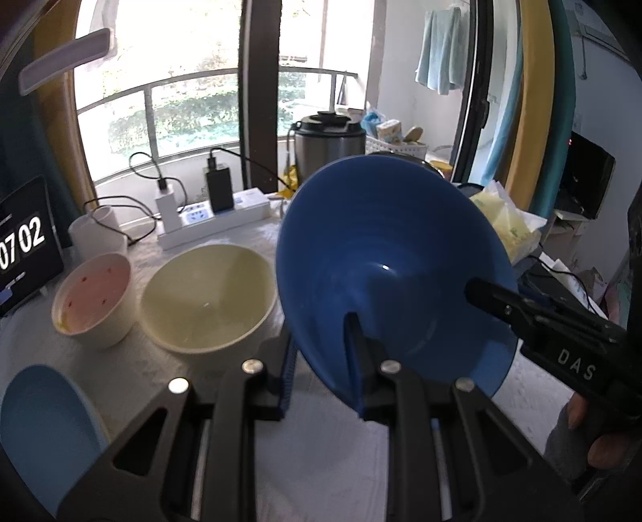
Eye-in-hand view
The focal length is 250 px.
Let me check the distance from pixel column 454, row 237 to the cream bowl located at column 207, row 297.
0.228 m

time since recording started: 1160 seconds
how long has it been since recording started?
1160 seconds

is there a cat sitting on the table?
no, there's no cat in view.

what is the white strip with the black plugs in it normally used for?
powering several devices

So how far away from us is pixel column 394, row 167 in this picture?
0.159 m

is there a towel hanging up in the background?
yes, there is

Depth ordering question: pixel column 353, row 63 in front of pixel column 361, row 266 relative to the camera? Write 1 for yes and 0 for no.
0

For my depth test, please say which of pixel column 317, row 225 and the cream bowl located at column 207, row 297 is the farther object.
The cream bowl located at column 207, row 297

